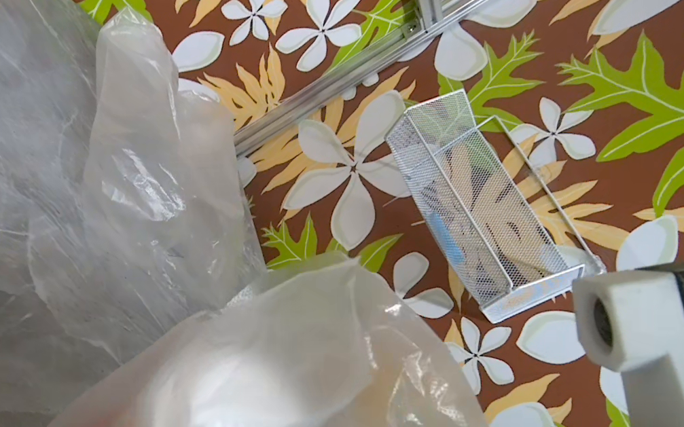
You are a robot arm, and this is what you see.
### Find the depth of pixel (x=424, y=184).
714 mm

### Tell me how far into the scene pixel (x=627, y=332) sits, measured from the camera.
175 mm

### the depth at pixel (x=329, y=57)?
840 mm

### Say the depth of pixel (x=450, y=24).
857 mm

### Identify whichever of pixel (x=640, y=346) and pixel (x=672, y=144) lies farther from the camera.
Pixel (x=672, y=144)

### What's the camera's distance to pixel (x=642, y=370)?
184 mm

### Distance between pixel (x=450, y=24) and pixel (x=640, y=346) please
759 mm

